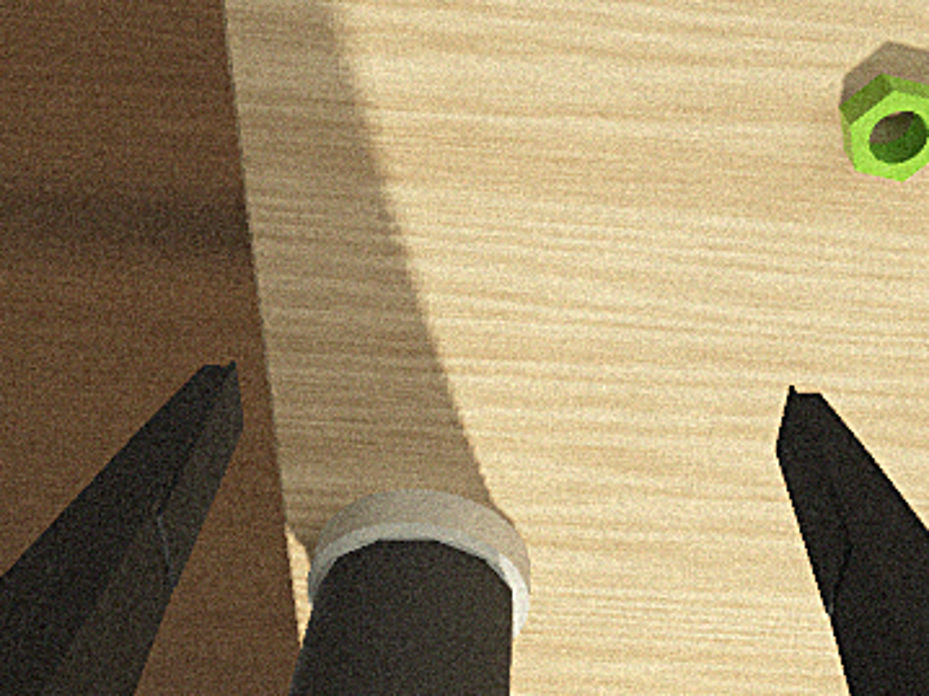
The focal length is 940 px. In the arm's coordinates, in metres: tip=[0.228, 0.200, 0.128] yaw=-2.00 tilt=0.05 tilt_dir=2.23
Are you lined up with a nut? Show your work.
Nut: pixel (901, 148)
Where the gripper would land: (543, 8)
Error right in the image ≈ 0.108 m
Error up in the image ≈ -0.034 m
Image right, in the arm's axes = (cos(yaw), sin(yaw)) = (cos(-2.00), sin(-2.00)) = (-0.416, -0.909)
Image up, in the arm's axes = (-sin(yaw), cos(yaw)) = (0.909, -0.416)
Move = error right × image right + error up × image up = 0.108 × (-0.416, -0.909) + (-0.034) × (0.909, -0.416) = (-0.076, -0.084) m
Goal = tip + move = (0.228, 0.200) + (-0.076, -0.084) = (0.152, 0.116) m
Length of the move = √((-0.076)² + (-0.084)²) = 0.113 m
Lined up (within 0.02 m)? 0.113 ≥ 0.02, so no
